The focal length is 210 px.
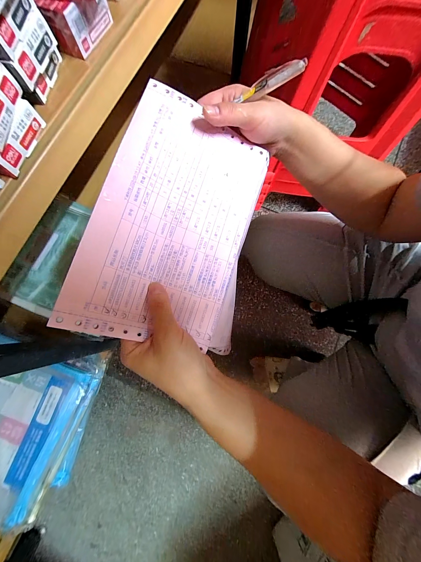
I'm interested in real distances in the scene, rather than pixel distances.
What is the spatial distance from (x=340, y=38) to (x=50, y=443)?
2.794 ft

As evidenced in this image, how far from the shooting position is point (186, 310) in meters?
0.210

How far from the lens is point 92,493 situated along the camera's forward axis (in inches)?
22.76

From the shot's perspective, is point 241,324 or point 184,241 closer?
point 184,241

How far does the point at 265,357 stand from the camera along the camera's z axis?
612 mm

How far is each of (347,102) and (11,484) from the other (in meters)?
1.275

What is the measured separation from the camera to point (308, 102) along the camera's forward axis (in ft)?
1.386

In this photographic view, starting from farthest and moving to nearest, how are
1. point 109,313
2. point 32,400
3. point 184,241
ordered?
point 32,400 > point 184,241 > point 109,313

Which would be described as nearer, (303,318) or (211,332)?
(211,332)

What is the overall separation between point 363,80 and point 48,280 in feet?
3.348

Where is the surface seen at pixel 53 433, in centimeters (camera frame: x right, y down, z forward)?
(-29.7, 28.9, 40.1)

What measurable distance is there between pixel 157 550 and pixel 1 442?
481mm

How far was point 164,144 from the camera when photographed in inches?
7.96

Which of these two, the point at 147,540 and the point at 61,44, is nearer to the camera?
the point at 61,44

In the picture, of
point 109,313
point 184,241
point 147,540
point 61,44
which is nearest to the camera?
point 109,313

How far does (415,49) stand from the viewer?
341mm

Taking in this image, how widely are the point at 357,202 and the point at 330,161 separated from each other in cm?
7.3

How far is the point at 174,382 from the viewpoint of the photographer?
179mm

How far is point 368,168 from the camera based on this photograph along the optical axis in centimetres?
27.0

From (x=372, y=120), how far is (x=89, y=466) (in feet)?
4.604

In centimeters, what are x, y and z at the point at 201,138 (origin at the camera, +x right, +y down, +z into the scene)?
(-0.9, -14.8, 22.0)

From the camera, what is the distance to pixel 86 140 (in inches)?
10.23

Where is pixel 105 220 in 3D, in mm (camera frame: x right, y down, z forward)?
(-89, -51, 179)
